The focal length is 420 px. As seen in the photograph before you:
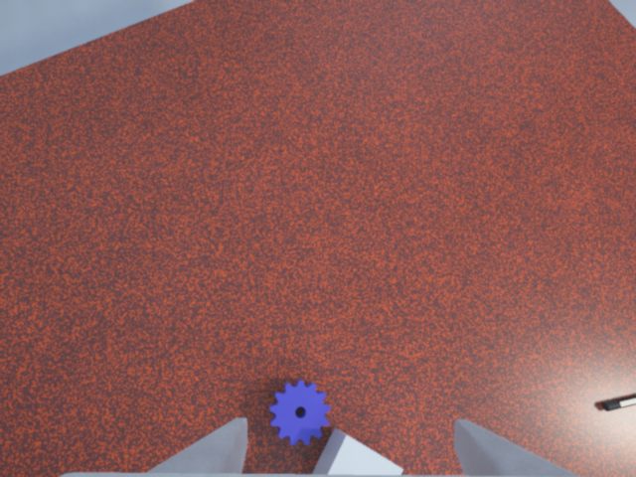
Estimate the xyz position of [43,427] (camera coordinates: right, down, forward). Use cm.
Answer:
(-22.1, 15.3, 34.0)

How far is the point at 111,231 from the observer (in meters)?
0.40

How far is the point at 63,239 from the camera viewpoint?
15.23 inches

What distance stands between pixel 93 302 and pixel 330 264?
21.7 centimetres

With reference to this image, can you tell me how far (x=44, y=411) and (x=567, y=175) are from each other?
0.57 metres

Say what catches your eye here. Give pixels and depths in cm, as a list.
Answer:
- gear [308,414]: 35.0 cm

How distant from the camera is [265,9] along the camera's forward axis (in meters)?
0.50

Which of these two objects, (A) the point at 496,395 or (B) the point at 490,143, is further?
(B) the point at 490,143

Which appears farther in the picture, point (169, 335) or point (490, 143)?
point (490, 143)

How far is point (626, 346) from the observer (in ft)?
1.42

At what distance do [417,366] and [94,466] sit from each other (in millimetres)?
286

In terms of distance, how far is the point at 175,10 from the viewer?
0.48 metres

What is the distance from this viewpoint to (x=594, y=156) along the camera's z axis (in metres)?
0.50

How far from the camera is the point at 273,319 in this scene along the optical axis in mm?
392

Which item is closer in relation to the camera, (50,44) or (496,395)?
(496,395)

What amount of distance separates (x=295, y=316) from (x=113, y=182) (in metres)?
0.22

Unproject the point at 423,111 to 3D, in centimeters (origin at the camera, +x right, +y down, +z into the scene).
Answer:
(12.2, -14.6, 48.8)

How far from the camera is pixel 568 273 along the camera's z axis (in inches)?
17.72
